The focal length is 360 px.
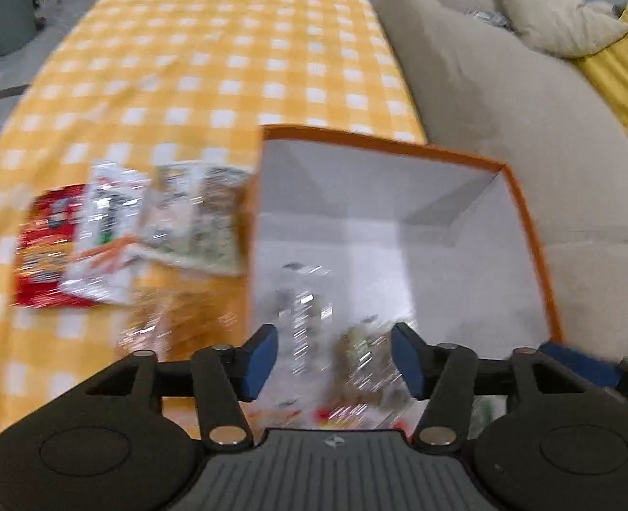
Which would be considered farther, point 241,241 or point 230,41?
point 230,41

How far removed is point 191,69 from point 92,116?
0.466ft

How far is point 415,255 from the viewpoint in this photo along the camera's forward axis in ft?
1.068

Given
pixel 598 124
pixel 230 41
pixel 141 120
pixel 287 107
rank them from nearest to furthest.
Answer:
pixel 141 120
pixel 287 107
pixel 230 41
pixel 598 124

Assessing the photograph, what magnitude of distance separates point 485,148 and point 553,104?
24.2 cm

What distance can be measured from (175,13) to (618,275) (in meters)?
0.824

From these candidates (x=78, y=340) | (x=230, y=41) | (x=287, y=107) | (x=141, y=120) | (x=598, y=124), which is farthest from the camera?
(x=598, y=124)

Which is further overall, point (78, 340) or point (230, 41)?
point (230, 41)

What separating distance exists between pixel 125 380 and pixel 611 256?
0.603 m

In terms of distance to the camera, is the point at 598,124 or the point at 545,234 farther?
the point at 598,124

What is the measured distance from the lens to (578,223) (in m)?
0.431

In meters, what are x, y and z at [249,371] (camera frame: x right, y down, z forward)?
(-0.019, 0.034, 0.099)

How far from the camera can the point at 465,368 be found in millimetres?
84

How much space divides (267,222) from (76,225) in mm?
173

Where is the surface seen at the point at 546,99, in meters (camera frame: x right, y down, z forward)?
(0.475, -0.320, 0.566)

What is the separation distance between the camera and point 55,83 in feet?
1.161

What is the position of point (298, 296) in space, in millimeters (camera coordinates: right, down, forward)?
(-13, 33, 289)

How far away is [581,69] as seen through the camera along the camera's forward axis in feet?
2.355

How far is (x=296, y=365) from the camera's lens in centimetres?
26.1

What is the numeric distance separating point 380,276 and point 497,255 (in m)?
0.105

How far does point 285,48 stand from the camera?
1.484 feet

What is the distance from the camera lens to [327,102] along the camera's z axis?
40.8cm

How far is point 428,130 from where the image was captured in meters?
0.682
